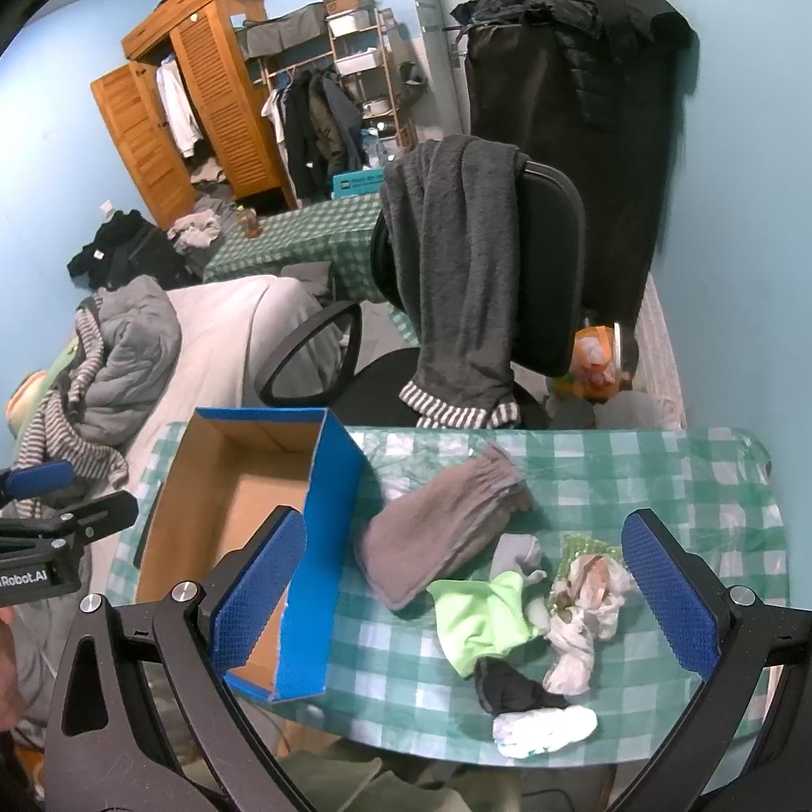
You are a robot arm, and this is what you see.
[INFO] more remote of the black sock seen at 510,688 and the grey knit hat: the grey knit hat
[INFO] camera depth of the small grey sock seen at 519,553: 34.4 centimeters
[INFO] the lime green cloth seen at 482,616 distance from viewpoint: 34.8 centimeters
